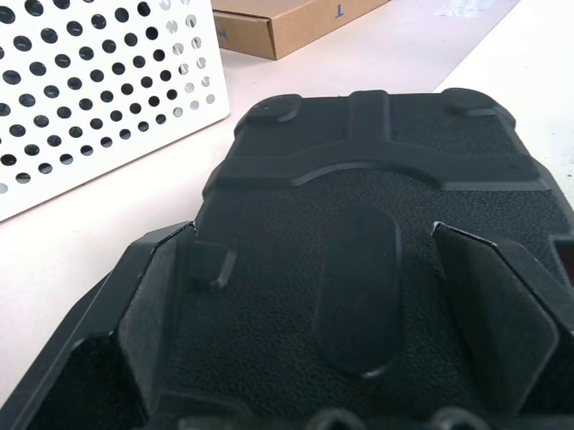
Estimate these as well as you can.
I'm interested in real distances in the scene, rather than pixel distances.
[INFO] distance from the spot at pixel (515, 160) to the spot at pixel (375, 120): 2.1 inches
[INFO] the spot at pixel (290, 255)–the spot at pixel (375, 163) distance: 1.9 inches
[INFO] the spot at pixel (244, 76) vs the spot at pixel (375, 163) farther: the spot at pixel (244, 76)
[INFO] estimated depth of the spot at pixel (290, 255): 4.1 inches
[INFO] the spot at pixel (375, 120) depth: 5.8 inches
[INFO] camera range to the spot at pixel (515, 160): 4.7 inches
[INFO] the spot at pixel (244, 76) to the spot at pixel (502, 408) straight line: 13.4 inches
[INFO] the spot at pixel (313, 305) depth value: 3.6 inches
